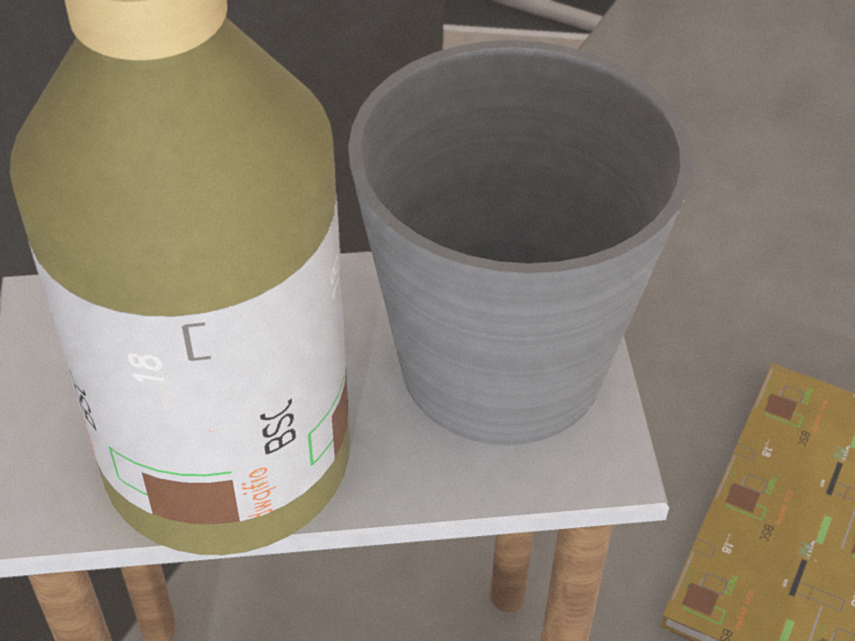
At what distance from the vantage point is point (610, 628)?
0.565 meters

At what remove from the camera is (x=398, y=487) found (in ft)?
1.185

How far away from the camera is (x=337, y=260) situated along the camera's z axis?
1.011 ft

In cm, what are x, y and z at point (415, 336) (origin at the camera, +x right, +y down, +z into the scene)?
(-0.3, 0.4, 34.2)

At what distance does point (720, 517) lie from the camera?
0.589 meters

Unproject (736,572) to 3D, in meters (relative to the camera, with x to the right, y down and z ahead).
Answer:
(0.131, 0.107, 0.572)

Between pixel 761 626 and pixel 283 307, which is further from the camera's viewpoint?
pixel 761 626

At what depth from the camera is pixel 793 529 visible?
0.586 m

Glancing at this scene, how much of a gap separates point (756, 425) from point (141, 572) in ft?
0.941

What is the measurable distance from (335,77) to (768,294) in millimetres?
417

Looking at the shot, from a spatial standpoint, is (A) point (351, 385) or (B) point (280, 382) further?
(A) point (351, 385)

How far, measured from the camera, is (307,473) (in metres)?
0.338

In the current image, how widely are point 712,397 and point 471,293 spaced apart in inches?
14.22

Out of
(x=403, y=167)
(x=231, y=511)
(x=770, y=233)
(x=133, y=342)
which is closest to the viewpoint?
(x=133, y=342)

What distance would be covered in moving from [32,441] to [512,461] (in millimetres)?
132

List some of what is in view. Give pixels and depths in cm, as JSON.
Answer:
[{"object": "cup", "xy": [514, 195], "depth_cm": 38.1}]

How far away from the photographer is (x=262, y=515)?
338 millimetres

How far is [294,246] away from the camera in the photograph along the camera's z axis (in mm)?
278
